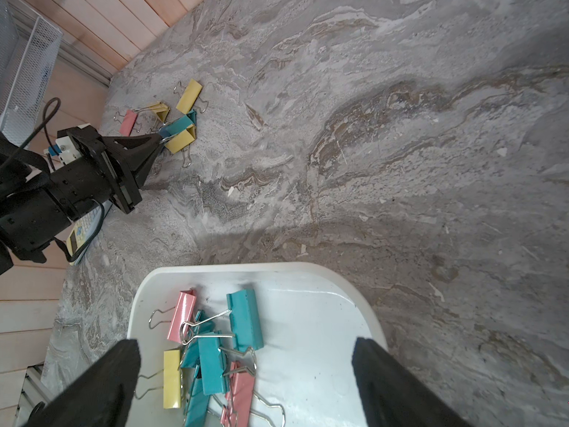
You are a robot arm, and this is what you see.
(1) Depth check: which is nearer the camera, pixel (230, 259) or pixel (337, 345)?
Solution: pixel (337, 345)
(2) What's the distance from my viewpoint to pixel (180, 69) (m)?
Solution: ~0.442 meters
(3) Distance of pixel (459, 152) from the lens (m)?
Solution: ~0.205 meters
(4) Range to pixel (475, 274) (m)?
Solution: ~0.185 meters
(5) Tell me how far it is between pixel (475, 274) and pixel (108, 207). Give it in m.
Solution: ~0.556 meters
